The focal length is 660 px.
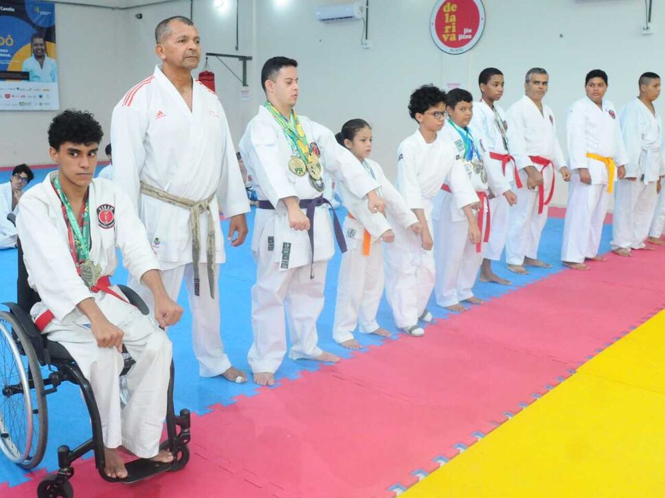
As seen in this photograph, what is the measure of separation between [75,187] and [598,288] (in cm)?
397

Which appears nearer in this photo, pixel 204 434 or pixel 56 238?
pixel 56 238

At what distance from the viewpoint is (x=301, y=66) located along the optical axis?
450 inches

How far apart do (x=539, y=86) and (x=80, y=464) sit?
4382 millimetres

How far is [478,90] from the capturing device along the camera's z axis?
9.36 meters

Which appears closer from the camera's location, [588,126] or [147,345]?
[147,345]

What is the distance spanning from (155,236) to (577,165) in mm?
3989

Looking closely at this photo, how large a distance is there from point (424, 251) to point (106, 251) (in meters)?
2.12

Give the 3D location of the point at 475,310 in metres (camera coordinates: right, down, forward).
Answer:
(0.95, 0.41, 4.42)

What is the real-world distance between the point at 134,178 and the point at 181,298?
219cm

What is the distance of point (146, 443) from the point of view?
223cm

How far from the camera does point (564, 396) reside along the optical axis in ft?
9.98

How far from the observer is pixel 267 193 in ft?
10.1

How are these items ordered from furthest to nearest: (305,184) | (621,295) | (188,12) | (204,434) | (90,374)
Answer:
(188,12) → (621,295) → (305,184) → (204,434) → (90,374)

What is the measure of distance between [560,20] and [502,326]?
5870 mm

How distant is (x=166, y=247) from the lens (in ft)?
9.21

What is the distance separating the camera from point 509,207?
17.6 ft

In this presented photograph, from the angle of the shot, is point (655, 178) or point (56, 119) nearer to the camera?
point (56, 119)

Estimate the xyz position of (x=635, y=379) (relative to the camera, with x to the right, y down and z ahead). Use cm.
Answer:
(148, 64, 325)

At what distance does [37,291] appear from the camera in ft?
7.27

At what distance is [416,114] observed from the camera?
13.0 ft

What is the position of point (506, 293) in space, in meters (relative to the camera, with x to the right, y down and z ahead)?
(1.27, 0.33, 4.85)

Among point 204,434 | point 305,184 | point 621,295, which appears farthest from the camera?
point 621,295
